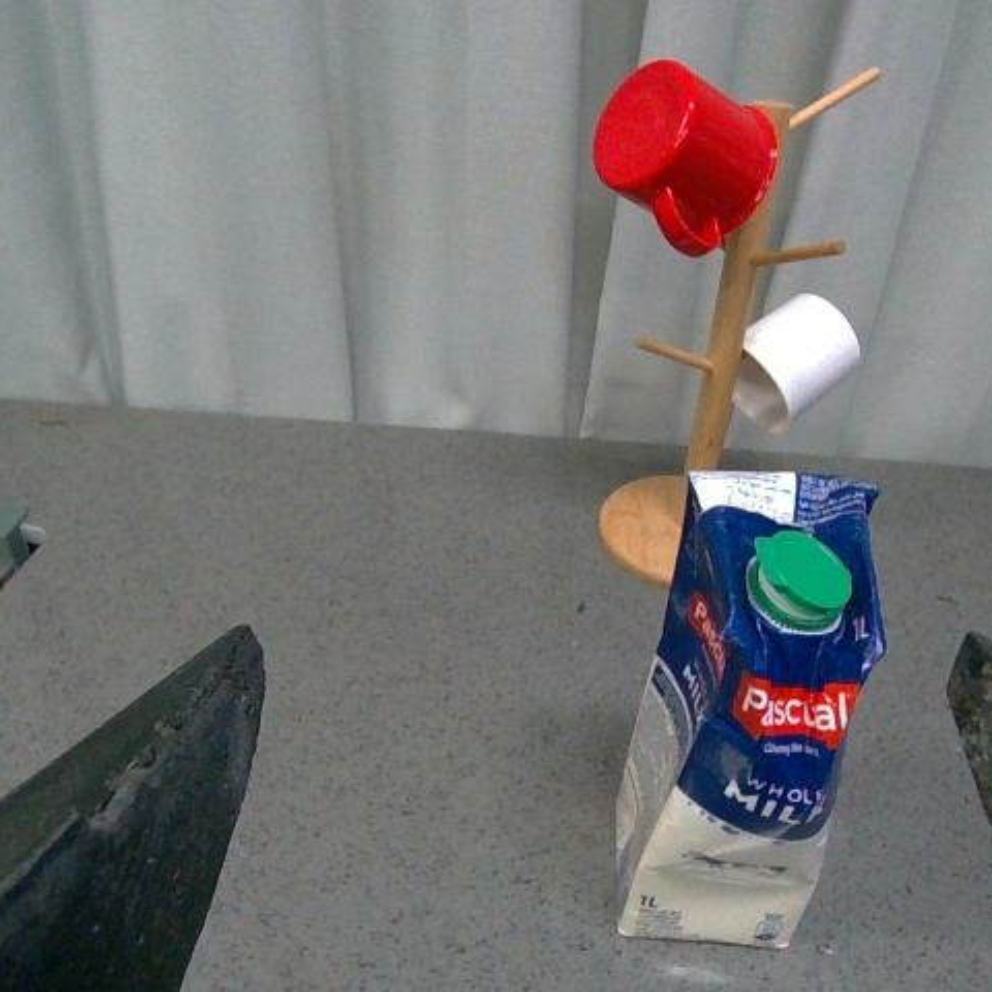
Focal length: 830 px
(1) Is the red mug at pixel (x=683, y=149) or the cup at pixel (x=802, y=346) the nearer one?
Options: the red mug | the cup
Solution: the red mug
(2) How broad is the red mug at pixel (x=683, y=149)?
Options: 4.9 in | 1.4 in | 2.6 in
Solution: 2.6 in
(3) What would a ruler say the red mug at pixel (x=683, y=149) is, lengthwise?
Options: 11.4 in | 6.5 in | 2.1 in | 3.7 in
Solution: 3.7 in
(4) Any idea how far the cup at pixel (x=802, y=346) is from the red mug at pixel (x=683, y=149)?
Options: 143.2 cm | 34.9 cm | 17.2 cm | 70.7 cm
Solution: 17.2 cm
